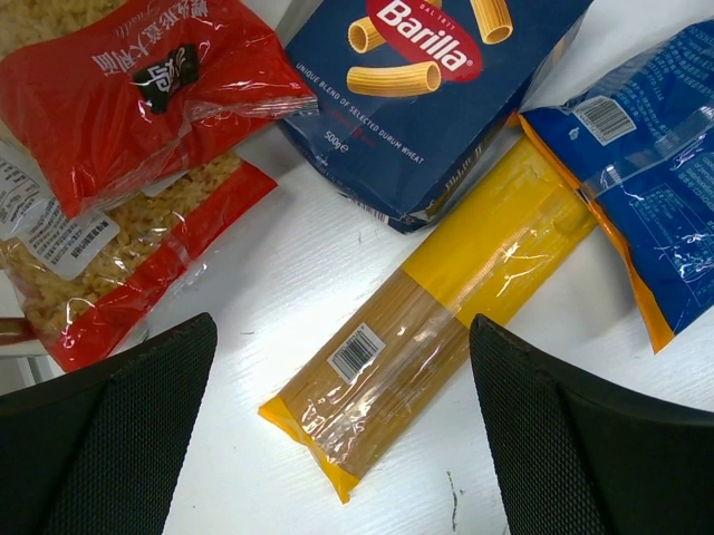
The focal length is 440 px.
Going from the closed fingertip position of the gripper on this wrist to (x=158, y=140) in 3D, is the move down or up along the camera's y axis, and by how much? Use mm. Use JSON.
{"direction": "up", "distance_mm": 87}

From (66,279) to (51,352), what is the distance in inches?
1.72

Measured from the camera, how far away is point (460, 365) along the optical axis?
0.302 meters

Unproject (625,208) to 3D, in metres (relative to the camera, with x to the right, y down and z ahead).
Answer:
(0.162, -0.038, 0.262)

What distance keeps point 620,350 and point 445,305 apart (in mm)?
128

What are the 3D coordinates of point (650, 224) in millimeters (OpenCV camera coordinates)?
(174, -28, 257)

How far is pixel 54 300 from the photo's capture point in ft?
0.818

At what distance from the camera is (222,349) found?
1.151 ft

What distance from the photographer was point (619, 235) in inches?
10.55

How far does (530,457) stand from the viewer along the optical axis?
9.5cm

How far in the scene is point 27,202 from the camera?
242 mm

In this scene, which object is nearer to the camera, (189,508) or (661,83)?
(661,83)

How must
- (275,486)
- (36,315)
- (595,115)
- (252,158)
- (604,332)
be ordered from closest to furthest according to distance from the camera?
(36,315) < (595,115) < (604,332) < (275,486) < (252,158)

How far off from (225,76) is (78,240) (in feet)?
0.418

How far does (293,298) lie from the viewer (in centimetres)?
34.6

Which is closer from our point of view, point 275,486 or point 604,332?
point 604,332

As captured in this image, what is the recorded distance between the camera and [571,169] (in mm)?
283

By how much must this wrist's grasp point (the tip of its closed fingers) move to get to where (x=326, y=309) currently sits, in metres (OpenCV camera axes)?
(-0.018, 0.013, 0.191)

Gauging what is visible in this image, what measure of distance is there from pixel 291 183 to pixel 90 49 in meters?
0.163

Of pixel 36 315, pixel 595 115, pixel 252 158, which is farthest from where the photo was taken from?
pixel 252 158

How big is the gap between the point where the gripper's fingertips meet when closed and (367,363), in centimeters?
16.2

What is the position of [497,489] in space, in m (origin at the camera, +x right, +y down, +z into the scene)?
(0.098, 0.154, 0.306)

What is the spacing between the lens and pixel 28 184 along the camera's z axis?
244mm

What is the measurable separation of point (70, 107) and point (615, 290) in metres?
0.349

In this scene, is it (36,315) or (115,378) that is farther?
(36,315)

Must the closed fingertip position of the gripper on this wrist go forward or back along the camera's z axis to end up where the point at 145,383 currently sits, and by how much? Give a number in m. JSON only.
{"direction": "back", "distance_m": 0.050}

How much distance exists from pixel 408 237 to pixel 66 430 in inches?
11.12
